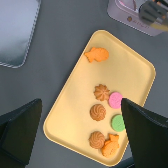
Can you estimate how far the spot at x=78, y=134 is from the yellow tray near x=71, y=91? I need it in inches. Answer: ~4.2 inches
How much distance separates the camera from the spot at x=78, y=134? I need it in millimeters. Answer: The spot at x=78, y=134 sits about 331 millimeters away.
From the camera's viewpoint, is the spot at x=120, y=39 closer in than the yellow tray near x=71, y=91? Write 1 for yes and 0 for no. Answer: 0
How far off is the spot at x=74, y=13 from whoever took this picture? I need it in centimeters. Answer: Somewhere near 35.2 centimeters.
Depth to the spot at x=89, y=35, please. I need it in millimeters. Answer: That's 360 millimeters.
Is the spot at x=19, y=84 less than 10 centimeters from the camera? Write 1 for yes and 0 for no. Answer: 0
